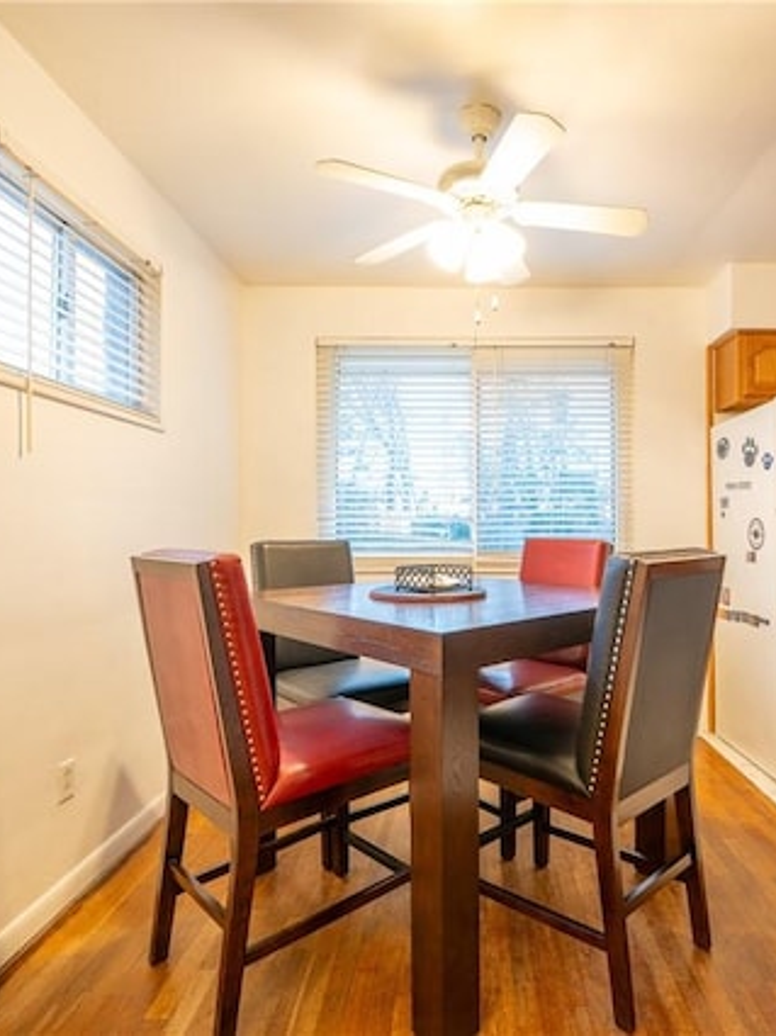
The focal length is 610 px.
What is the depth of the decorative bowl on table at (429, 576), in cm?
196.2
